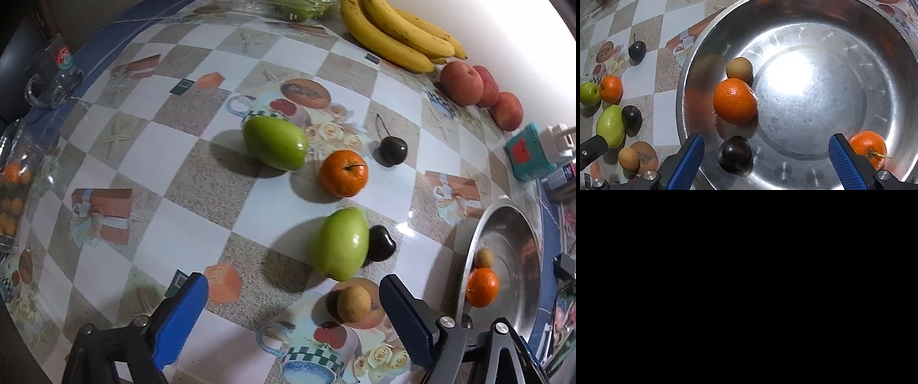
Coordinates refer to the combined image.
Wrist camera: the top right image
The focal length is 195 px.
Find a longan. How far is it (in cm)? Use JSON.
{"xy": [739, 69], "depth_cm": 17.6}
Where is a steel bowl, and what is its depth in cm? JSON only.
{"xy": [908, 43], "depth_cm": 15.1}
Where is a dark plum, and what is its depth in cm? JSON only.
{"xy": [735, 154], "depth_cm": 15.0}
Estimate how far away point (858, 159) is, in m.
0.076
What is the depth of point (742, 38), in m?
0.203
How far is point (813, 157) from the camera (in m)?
0.162
